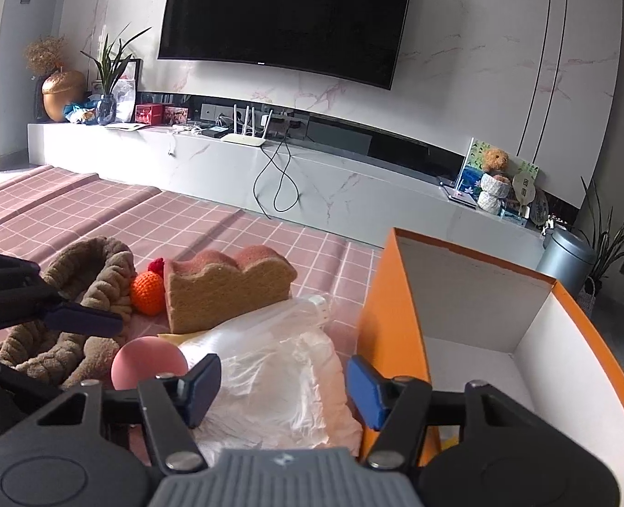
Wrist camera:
What distance is the spot at pixel column 25, row 89 from the camera at? (in feet)
Answer: 5.1 ft
Would you say the spot at pixel column 500, row 361 lies more than 2 ft from where the camera is?
Answer: no
From this vantage point, how far off is the spot at pixel column 144, row 54? (in feet)
Answer: 5.2 ft
Need depth of the spot at pixel column 454, row 110 from the camera. (in feet)
Answer: 4.7 ft
